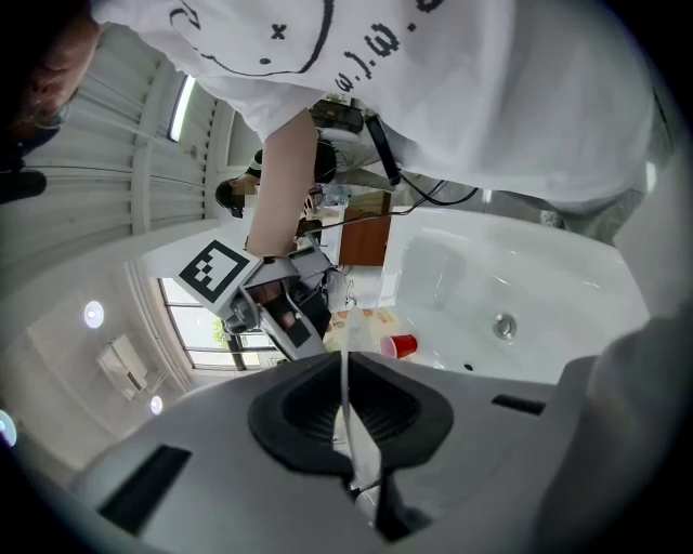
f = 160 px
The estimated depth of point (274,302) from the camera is 6.3 in.
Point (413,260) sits 16.6 in from the camera.
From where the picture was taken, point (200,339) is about 147.7 in away.
